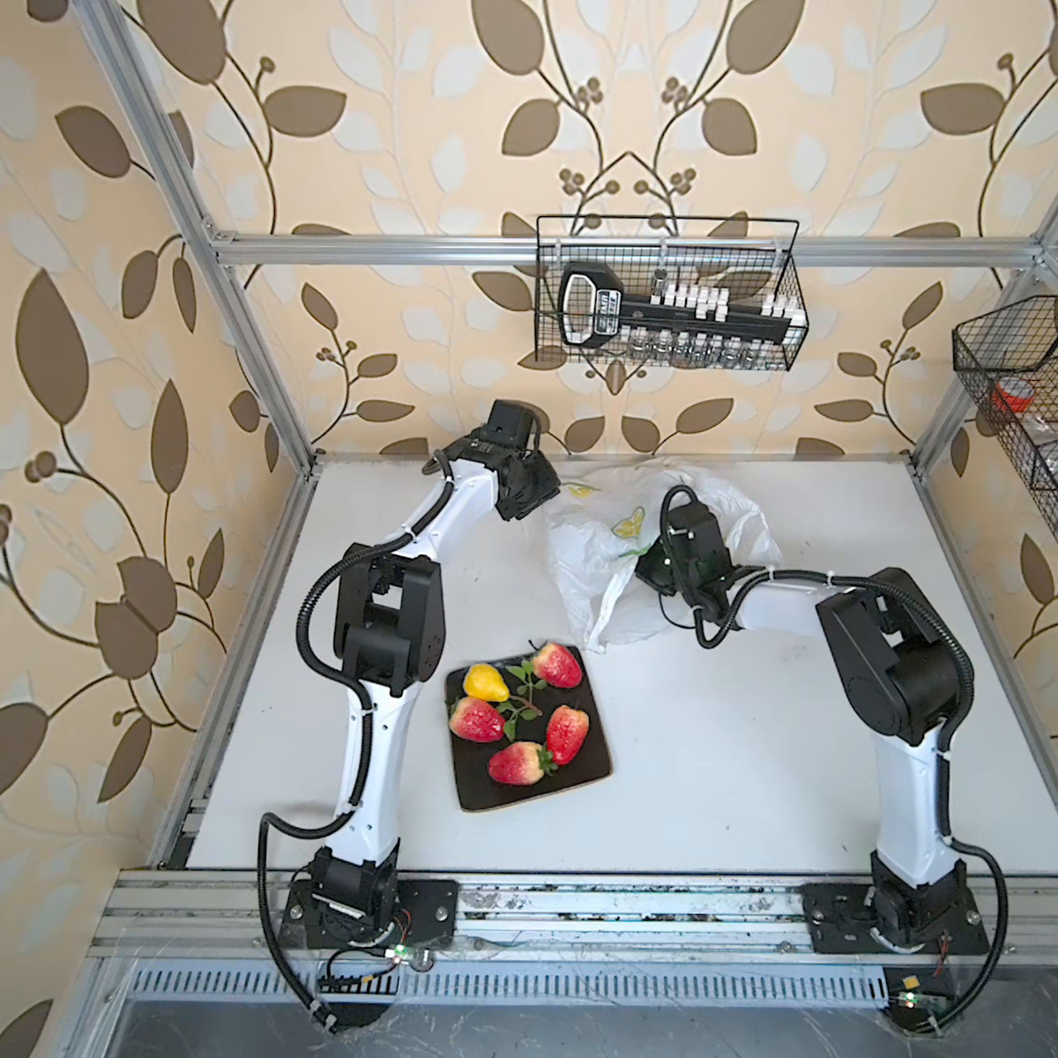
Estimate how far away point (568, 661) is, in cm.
91.7
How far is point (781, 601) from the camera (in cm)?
66.9
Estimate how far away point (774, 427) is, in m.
1.208
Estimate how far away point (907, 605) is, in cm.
58.2
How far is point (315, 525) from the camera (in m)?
1.155
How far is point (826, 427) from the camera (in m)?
1.207
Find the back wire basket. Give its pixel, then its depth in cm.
(618, 306), 85.3 cm
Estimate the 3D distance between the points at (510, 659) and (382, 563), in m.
0.381
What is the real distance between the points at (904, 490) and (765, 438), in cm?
26.6
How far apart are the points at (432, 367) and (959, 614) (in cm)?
94.7
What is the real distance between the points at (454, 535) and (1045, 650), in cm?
88.8
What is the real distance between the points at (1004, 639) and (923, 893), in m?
0.566
